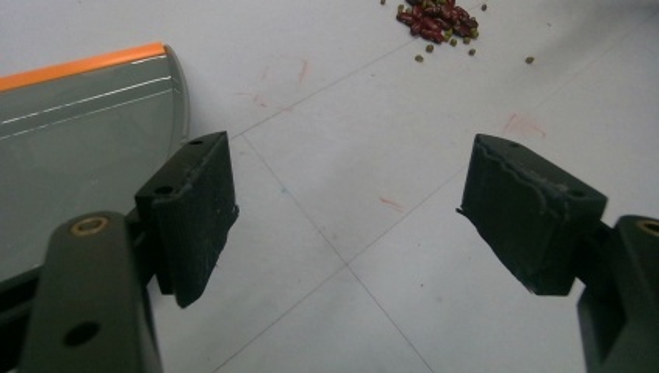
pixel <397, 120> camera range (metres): 0.205
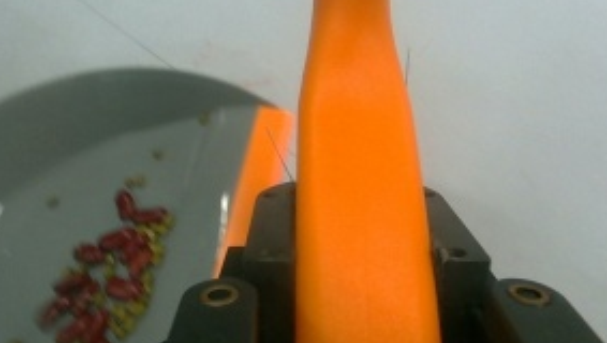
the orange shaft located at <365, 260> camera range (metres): 0.076
